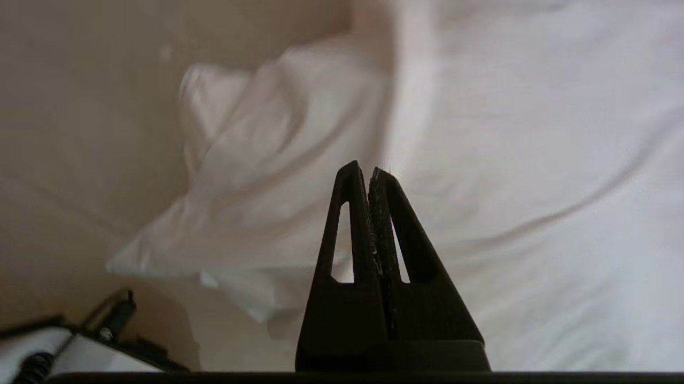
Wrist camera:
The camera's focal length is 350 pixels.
What's the depth to the spot at pixel <17, 244>?
Looks like 55.3 centimeters.
Measure the spot at pixel <151, 248> to the spot at pixel <29, 212>, straight line.
About 30.5 centimeters, straight-line.
Tell me how far into the scene the spot at pixel <200, 201> sits, measured from the camera.
Approximately 38.4 centimeters.
Nearer to camera: the spot at pixel <497, 33>, or the spot at pixel <29, 212>?
The spot at pixel <497, 33>.
